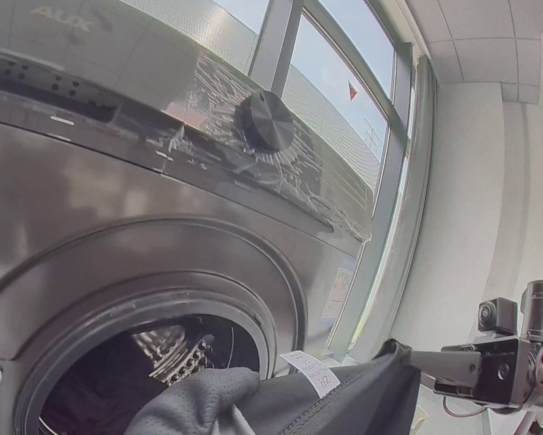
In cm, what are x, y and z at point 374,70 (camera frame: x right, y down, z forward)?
(81.0, -108.5, 181.3)

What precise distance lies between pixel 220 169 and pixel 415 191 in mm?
2292

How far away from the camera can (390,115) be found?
2105mm

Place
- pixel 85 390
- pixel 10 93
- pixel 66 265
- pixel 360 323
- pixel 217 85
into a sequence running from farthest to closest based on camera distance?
pixel 360 323 > pixel 85 390 > pixel 217 85 > pixel 66 265 > pixel 10 93

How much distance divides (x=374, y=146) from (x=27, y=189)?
7.085ft

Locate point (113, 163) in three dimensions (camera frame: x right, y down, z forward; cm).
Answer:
(-10.4, -4.1, 15.0)

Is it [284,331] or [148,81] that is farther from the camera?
[284,331]

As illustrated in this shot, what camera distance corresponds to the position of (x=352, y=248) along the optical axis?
422mm

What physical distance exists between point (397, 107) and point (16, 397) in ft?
8.787

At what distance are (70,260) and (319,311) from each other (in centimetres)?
34.7

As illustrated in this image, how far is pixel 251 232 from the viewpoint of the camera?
254mm

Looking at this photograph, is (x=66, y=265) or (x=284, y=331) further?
(x=284, y=331)

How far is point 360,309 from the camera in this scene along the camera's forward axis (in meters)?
1.956

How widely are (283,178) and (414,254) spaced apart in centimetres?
227.4

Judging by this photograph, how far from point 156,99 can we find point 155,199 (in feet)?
0.240

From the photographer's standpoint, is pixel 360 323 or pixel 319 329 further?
pixel 360 323

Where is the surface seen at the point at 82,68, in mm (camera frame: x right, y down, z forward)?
(-108, -100, 120)

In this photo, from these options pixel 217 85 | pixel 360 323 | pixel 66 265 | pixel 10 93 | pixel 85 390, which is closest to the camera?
pixel 10 93

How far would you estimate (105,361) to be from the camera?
1.217ft

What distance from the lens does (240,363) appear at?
321 mm

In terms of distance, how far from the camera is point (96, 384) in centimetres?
31.2

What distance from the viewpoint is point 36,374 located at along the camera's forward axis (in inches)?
4.55

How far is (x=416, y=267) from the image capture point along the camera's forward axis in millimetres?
2115
